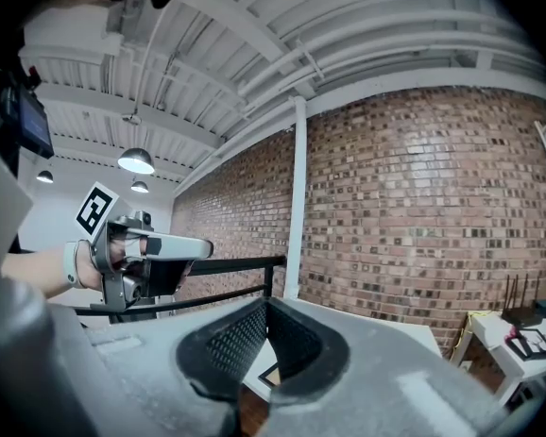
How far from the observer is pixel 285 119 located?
1.439 m

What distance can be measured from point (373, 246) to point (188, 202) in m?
3.177

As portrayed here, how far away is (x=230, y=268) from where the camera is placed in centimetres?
78.4

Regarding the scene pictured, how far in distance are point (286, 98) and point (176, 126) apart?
151.7 cm

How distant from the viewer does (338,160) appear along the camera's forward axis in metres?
1.035

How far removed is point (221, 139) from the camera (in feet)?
7.145

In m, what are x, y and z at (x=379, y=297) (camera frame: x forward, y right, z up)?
(0.708, 0.679, -0.493)

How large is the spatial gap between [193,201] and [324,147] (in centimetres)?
250.2

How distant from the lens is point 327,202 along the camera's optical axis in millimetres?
1049

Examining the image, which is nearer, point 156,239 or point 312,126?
point 156,239

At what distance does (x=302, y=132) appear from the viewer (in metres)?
1.130

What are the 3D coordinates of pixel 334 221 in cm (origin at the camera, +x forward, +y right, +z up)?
(99.2, 44.9, -1.8)

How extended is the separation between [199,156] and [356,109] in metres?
2.746

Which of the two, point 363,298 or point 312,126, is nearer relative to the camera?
point 363,298

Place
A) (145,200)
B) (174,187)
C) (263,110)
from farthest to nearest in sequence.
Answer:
1. (174,187)
2. (145,200)
3. (263,110)

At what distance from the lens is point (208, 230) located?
203.5cm

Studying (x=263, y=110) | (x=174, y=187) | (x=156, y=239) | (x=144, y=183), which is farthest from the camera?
(x=174, y=187)

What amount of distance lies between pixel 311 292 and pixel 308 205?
68.9 centimetres

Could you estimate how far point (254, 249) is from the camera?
1.415 m

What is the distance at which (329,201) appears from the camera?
1042 millimetres

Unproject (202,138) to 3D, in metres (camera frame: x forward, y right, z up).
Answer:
(1.932, -1.075, 1.255)

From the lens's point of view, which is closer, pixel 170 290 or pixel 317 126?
pixel 170 290

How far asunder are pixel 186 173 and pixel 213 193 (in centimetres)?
162.3
